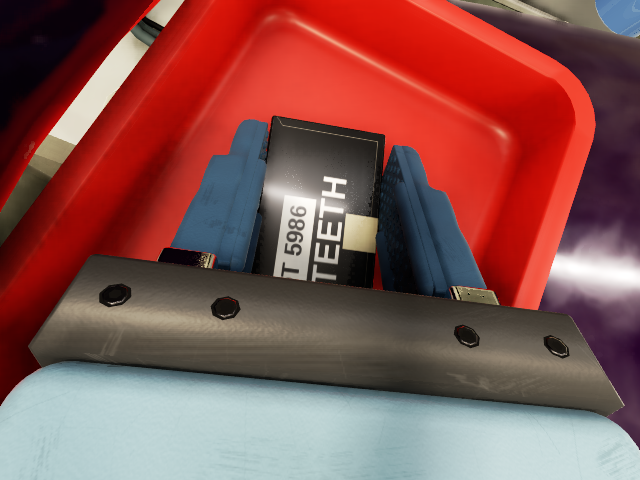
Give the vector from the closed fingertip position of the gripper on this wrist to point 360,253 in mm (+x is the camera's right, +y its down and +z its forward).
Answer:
(14, 36, -6)

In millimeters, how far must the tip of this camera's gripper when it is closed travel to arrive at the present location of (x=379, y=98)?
54

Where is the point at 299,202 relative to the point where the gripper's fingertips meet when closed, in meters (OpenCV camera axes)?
(-0.010, 0.016, -0.005)

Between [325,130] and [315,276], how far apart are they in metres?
0.061

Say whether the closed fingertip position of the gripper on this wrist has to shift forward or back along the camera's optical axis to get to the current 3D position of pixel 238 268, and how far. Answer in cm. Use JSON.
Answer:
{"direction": "back", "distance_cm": 6.5}

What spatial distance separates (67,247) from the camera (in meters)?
0.124

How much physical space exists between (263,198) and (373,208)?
44 mm

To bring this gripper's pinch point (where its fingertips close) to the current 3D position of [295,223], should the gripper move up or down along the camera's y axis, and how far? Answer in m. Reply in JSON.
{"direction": "down", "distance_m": 0.025}

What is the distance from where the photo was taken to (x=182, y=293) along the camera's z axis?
0.062 meters

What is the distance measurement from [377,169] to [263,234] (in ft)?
0.178

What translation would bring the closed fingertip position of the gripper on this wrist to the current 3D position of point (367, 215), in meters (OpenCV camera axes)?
(0.017, 0.021, -0.002)

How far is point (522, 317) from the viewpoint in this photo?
72mm

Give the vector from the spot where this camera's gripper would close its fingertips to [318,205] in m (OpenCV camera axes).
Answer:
(-0.003, 0.017, -0.004)

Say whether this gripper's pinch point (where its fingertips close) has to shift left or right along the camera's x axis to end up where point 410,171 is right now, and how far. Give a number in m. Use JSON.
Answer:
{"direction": "right", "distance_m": 0.030}

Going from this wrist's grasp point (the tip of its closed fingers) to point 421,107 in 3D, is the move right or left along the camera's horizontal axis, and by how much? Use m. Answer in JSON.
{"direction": "right", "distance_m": 0.048}

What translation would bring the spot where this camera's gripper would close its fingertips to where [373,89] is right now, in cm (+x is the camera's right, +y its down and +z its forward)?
(2.4, -4.2, 2.9)

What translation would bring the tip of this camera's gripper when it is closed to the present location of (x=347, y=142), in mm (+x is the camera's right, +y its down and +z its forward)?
(9, -10, 3)

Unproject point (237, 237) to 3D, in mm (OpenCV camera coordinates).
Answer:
(-20, -1, 90)

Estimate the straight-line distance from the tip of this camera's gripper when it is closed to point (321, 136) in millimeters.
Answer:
12

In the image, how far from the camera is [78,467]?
0.042 m
